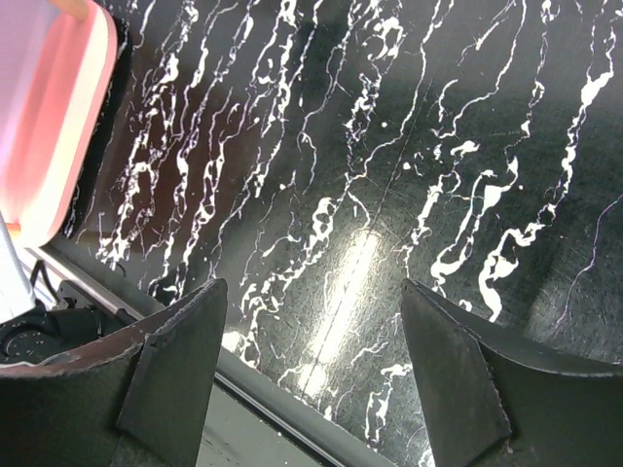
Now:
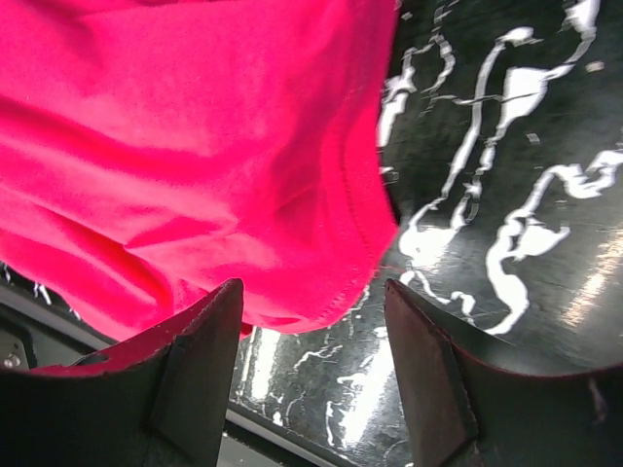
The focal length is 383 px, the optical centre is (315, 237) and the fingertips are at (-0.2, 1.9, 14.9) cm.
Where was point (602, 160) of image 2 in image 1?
[529, 227]
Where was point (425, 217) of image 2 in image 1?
[445, 254]
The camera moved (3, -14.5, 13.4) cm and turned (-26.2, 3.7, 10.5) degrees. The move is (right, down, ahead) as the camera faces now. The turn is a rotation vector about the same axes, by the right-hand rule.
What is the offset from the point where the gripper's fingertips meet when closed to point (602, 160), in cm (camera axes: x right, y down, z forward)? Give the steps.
In image 1: (529, 227)
Lens distortion: small
Without the rotation = (529, 227) rotated by (26.2, -3.7, -10.5) degrees = (504, -3)
Shift in y = -3 − 160 = -163 px
Pixels from centre = -3 − 237 = -240 px
Depth = (focal length × move down − pixels from centre × move ahead) / shift = (383 × (-14.5) − (-240) × 13.4) / (-163) = (-5553.5 − (-3216)) / (-163) = -2337.5 / (-163) = 14.3 cm
Right of the camera ≈ 10.9 cm
Down from the camera ≈ -3.0 cm
Offset = (right, down, depth) − fingertips = (10.9, -3.0, 14.3) − (-0.2, 1.9, 14.9) = (11.1, -4.9, -0.6) cm
Would the fingertips close on that exact spot? no
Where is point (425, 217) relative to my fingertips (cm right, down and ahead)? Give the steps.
In image 1: (445, 254)
Lens distortion: small
Without the rotation = (445, 254) rotated by (26.2, -3.7, -10.5) degrees = (414, 47)
Shift in y = 47 − 217 = -170 px
Pixels from centre = 47 − 237 = -190 px
Depth = (focal length × move down − pixels from centre × move ahead) / shift = (383 × (-14.5) − (-190) × 13.4) / (-170) = (-5553.5 − (-2546)) / (-170) = -3007.5 / (-170) = 17.7 cm
Right of the camera = (x − centre x) × depth / focal length = (425 − 315) × 17.7 / 383 = 5.1 cm
Down from the camera = (y − centre y) × depth / focal length = (217 − 237) × 17.7 / 383 = -0.9 cm
Offset = (right, down, depth) − fingertips = (5.1, -0.9, 17.7) − (-0.2, 1.9, 14.9) = (5.3, -2.8, 2.8) cm
Would the fingertips close on that exact spot? no
